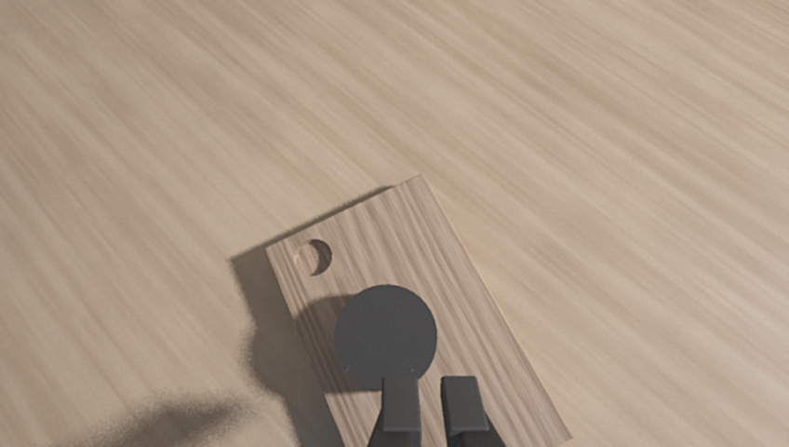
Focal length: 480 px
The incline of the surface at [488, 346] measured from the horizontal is 0°.
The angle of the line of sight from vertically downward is 20°.
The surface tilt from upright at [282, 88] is 90°.
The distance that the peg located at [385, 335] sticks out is 1.3 cm.
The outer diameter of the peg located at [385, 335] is 3.6 cm.
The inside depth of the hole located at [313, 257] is 0.4 cm.
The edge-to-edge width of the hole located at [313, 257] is 1.5 cm.
